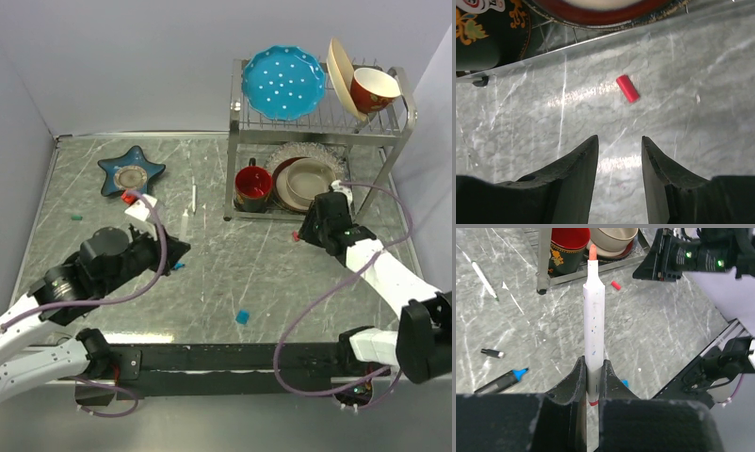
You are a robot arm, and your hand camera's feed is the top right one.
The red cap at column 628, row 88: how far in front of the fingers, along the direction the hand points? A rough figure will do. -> 8 cm
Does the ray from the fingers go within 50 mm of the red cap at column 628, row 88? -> Yes
